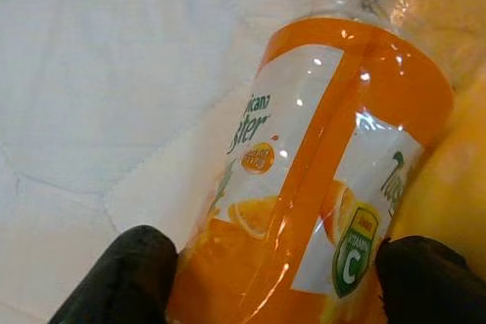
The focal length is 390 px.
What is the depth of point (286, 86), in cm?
9.2
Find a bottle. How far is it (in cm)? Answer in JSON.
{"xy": [351, 100], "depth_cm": 8.8}
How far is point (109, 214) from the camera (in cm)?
13.9
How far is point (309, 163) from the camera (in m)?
0.087
